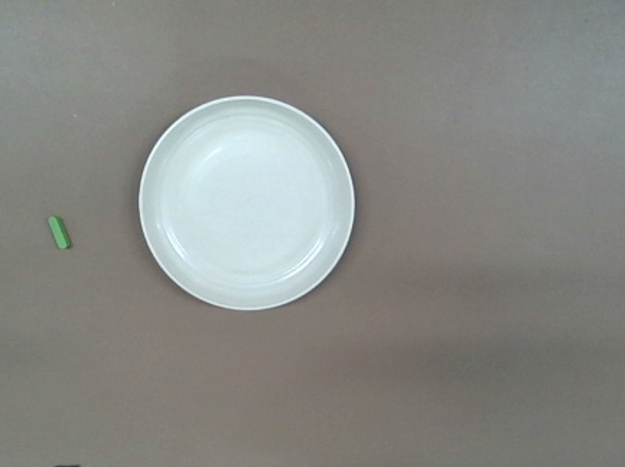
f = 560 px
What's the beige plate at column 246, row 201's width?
200 millimeters

